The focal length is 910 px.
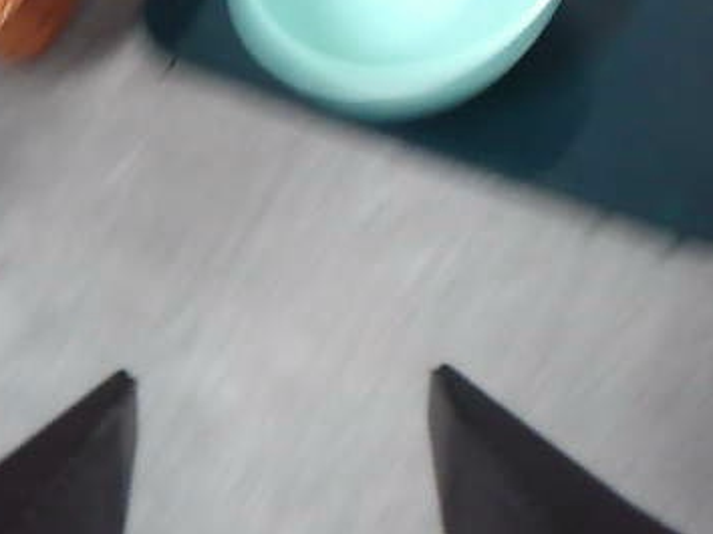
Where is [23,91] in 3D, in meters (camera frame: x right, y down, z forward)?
(-0.153, -0.080, 0.401)

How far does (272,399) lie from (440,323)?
0.065 meters

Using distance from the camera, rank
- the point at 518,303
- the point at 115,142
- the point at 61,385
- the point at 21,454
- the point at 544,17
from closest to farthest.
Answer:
the point at 21,454
the point at 544,17
the point at 518,303
the point at 61,385
the point at 115,142

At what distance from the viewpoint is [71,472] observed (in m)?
0.095

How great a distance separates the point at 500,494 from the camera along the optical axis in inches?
3.73

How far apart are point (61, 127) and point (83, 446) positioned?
318mm

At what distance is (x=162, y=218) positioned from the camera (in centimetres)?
36.3

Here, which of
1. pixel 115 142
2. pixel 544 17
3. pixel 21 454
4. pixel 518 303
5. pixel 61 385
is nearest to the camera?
pixel 21 454

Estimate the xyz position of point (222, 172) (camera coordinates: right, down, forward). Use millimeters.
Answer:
(-54, -38, 364)

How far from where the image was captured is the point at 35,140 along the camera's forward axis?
39.1cm

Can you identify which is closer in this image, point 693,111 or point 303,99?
point 693,111

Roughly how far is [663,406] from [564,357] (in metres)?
0.032

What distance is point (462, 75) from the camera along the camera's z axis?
0.293 m

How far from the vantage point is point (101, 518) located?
0.349 ft

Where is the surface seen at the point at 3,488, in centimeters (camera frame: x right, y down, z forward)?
(-3.5, 2.2, 9.0)

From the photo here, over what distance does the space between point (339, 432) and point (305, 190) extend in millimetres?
93

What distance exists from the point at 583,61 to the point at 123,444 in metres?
0.271

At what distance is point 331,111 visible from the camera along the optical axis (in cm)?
36.0

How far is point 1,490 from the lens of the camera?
8.9 cm

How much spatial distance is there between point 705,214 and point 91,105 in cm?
25.0

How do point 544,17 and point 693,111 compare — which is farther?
point 693,111

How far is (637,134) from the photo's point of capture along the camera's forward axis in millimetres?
325

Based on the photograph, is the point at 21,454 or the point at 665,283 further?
the point at 665,283
